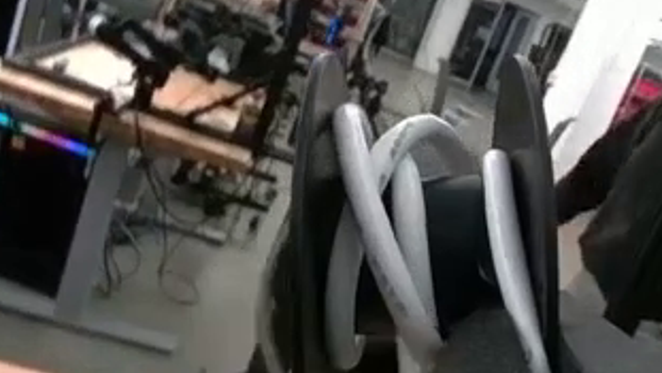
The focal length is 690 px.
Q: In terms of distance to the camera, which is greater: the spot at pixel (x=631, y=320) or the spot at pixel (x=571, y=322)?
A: The spot at pixel (x=631, y=320).
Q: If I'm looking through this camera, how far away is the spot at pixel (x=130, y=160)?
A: Roughly 249 cm.
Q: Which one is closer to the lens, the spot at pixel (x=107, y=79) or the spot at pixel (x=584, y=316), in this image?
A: The spot at pixel (x=584, y=316).
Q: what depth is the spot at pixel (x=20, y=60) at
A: Roughly 251 cm.
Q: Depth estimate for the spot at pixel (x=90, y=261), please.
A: Roughly 259 cm.
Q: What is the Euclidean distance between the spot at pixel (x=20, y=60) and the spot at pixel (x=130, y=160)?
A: Roughly 48 cm.
